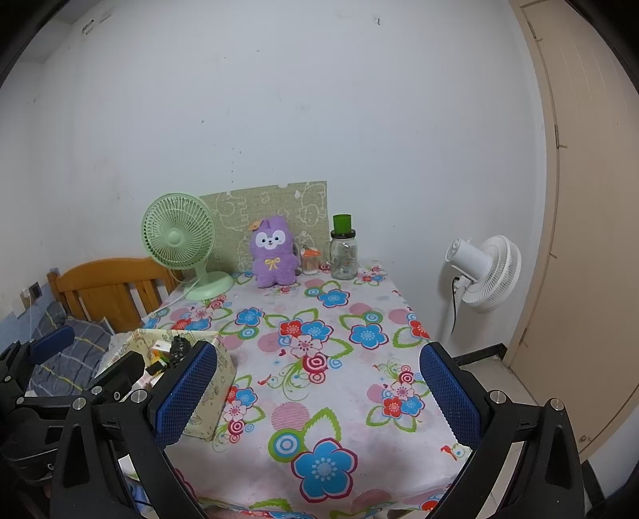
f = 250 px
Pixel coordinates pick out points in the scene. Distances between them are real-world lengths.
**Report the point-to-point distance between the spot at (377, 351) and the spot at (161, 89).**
~1021 mm

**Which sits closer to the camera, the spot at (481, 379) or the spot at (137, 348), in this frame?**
The spot at (137, 348)

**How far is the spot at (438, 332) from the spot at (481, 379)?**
~476 mm

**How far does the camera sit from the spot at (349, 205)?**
~778 mm

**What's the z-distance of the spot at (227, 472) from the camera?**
~229 mm

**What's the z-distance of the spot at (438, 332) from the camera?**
~1027 mm

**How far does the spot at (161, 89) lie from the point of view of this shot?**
~536 mm

